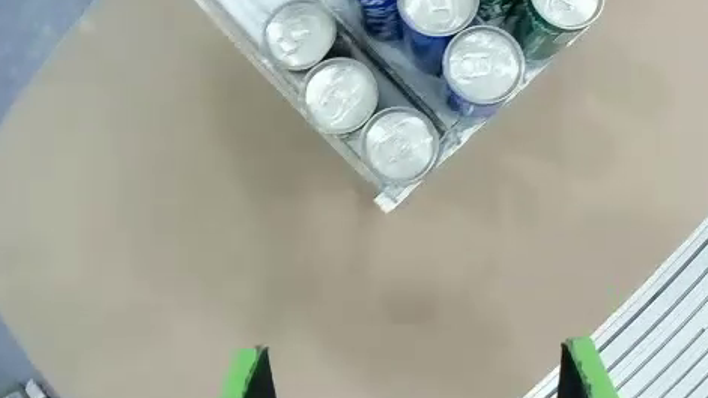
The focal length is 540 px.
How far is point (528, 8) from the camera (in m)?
0.356
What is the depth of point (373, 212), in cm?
48.7
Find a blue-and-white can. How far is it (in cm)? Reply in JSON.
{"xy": [483, 66], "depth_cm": 34.0}
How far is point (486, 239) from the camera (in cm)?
48.7
